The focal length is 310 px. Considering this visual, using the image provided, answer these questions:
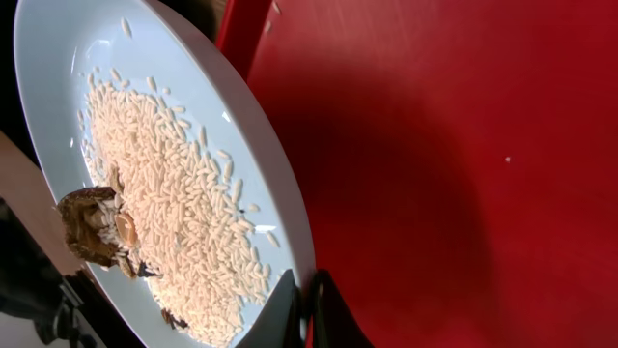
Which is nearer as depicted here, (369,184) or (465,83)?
(465,83)

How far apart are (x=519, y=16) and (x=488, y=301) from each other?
115 mm

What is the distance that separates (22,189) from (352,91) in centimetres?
52.3

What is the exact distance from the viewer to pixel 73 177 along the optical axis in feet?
0.546

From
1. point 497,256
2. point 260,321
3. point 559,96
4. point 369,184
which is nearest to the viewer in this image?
point 260,321

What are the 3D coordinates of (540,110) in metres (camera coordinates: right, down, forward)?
(0.084, -0.023, 0.113)

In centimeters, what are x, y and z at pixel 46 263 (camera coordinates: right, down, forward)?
(-37.7, 12.7, 44.5)

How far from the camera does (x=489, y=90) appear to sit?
0.395ft

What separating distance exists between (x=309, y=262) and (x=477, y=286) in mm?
94

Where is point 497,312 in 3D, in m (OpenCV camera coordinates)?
(0.082, 0.060, 0.135)

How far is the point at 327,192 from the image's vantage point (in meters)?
0.169

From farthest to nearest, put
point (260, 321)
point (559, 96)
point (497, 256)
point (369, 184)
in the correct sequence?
1. point (369, 184)
2. point (497, 256)
3. point (559, 96)
4. point (260, 321)

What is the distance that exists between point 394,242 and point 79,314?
1.263 feet

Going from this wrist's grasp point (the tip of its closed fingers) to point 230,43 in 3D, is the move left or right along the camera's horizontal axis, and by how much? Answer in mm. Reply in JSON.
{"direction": "left", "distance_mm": 42}

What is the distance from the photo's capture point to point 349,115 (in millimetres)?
153

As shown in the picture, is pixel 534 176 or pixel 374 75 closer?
pixel 534 176

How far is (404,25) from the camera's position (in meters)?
0.132

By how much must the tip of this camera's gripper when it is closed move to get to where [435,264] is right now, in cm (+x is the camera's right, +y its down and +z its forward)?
(6.0, 0.8, 5.0)

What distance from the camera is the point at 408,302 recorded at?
157 millimetres

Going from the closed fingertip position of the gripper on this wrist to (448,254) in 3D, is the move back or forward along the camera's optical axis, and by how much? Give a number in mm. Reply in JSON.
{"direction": "forward", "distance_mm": 46}

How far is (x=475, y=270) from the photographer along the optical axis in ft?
0.448

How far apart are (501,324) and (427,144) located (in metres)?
0.085

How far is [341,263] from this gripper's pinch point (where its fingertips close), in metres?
0.082

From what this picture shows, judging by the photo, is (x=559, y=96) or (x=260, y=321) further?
(x=559, y=96)

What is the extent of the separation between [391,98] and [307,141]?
0.165 feet

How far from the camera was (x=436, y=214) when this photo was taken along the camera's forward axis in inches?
5.53

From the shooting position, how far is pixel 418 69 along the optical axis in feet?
0.434
